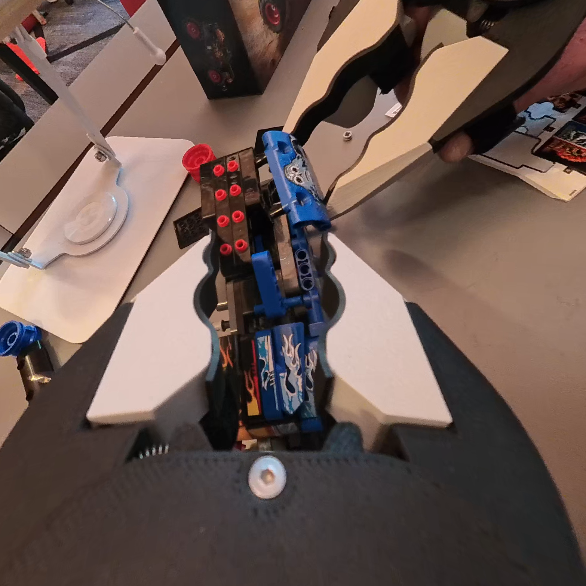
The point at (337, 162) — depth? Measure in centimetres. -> roughly 24.9cm
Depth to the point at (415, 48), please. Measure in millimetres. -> roughly 159mm
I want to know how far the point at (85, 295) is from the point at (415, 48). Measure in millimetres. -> roughly 307mm
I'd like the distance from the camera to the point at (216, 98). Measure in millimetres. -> roughly 319mm
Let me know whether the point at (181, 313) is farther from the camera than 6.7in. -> no
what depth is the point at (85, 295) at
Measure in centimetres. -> roughly 26.0cm
